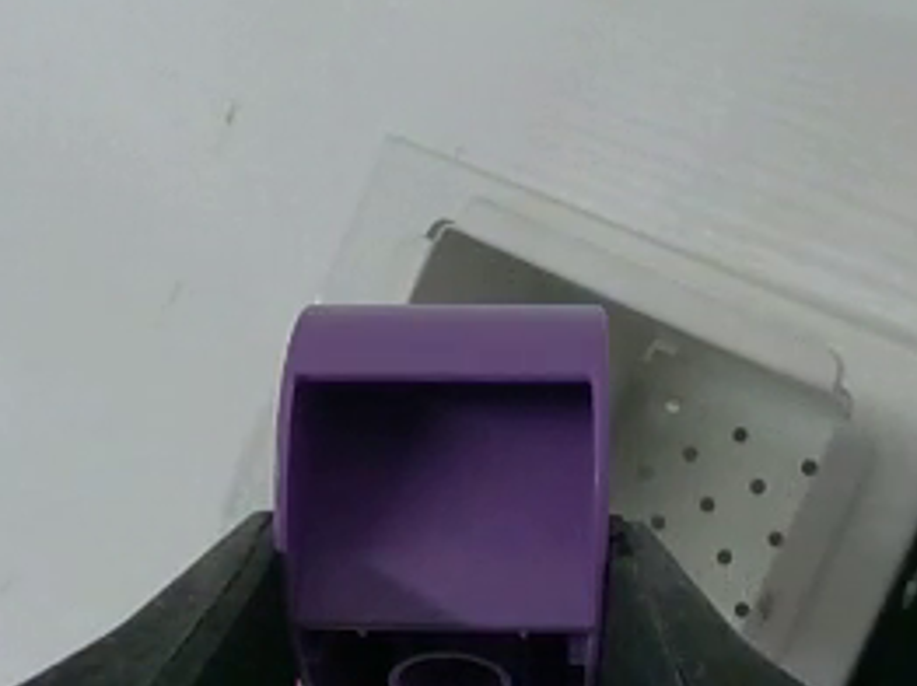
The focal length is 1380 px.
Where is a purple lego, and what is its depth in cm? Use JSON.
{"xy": [446, 526], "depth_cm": 13.4}
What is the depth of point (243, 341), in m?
0.399
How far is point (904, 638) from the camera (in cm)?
18.7
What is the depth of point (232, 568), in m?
0.124
